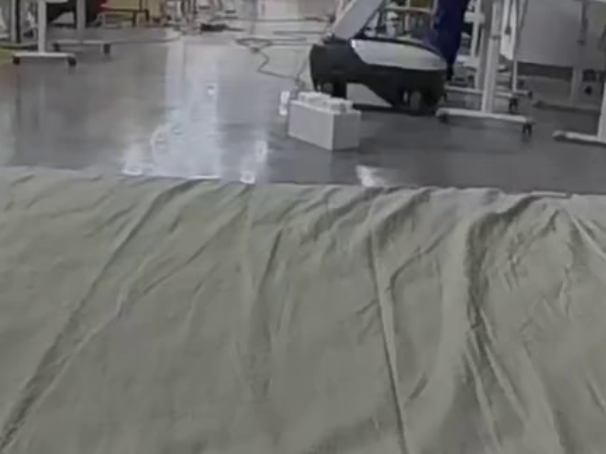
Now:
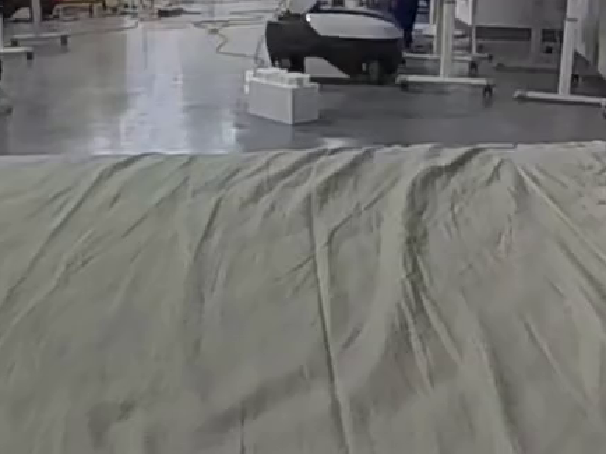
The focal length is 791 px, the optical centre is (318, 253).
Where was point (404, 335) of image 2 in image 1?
[470, 389]
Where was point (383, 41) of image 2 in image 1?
[426, 72]
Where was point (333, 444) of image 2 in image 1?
out of view
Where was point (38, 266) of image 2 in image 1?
[100, 290]
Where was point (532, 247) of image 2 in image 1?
[591, 304]
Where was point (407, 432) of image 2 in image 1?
out of view
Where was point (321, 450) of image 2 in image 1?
out of view
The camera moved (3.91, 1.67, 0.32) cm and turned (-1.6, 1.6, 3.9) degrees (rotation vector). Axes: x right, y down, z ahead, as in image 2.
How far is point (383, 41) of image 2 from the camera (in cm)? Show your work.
Match in image 1: (426, 72)
Lens distortion: small
With the camera's turn undone = (426, 72) rotated by (1.6, -1.6, -3.9) degrees = (391, 43)
Shift in x = 391 − 383 = 8 px, too small to triangulate
Depth ≈ 398.4 cm
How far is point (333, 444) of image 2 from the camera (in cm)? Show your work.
Match in image 1: out of view, so can't triangulate
Depth ≈ 45.3 cm
